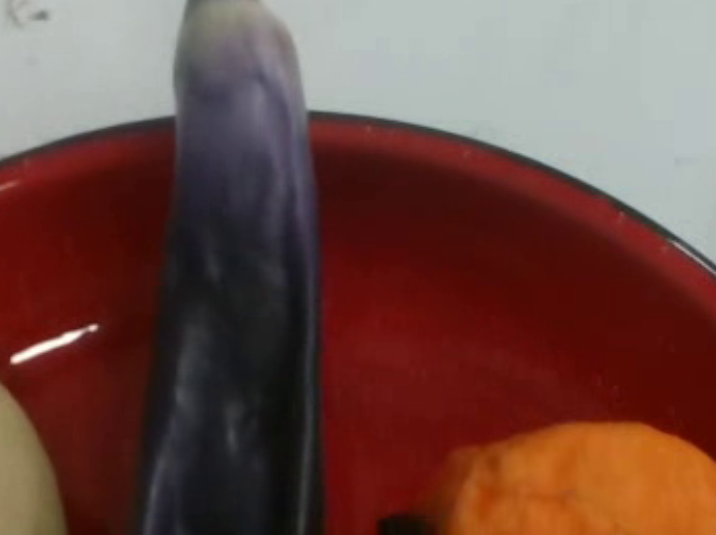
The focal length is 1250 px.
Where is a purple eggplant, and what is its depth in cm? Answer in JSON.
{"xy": [225, 529], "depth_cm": 20.1}
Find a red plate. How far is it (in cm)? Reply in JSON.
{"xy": [503, 301], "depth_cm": 25.3}
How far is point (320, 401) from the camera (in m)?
0.212
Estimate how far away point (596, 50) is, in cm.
29.6
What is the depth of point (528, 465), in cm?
17.3
